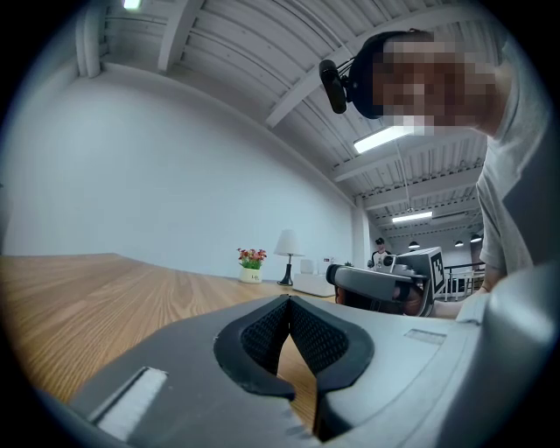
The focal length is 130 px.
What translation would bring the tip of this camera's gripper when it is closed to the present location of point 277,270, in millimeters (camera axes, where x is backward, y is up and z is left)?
(-1423, -507, 53)

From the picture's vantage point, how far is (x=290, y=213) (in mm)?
1804

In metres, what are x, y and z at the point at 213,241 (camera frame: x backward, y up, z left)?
(-1.155, -0.158, 0.645)

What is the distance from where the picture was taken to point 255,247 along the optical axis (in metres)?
1.41

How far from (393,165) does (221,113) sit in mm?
3190

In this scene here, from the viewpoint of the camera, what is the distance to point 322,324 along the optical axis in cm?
6.1

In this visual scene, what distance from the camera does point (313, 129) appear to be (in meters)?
1.88

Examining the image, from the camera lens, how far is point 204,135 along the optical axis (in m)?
1.20

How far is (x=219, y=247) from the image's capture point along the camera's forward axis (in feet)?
3.88

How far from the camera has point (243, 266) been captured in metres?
0.70

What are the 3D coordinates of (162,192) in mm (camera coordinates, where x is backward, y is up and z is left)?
(-924, 289, 1065)

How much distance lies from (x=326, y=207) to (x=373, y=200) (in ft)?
5.69

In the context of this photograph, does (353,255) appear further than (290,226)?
Yes

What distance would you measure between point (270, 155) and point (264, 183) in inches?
19.27

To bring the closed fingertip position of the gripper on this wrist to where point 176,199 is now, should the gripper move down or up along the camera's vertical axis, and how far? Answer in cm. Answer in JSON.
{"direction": "up", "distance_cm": 27.5}

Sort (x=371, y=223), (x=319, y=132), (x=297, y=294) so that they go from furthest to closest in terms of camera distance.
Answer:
(x=371, y=223) → (x=319, y=132) → (x=297, y=294)

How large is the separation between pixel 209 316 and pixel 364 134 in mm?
2716

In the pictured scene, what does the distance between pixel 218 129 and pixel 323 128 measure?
160.3 cm

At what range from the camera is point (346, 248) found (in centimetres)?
265.2

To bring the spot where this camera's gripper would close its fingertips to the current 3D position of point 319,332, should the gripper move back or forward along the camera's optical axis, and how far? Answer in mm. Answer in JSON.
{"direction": "back", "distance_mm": 48}

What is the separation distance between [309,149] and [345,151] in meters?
0.70

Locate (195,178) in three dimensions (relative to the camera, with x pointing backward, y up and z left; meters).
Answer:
(-1.122, 0.456, 0.844)

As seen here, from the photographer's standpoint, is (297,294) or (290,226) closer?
(297,294)

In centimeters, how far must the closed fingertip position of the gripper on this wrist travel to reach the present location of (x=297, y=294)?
47.9

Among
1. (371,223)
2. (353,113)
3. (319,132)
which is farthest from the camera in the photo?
(371,223)

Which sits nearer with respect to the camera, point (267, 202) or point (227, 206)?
point (227, 206)

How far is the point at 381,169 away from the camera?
227.9 centimetres
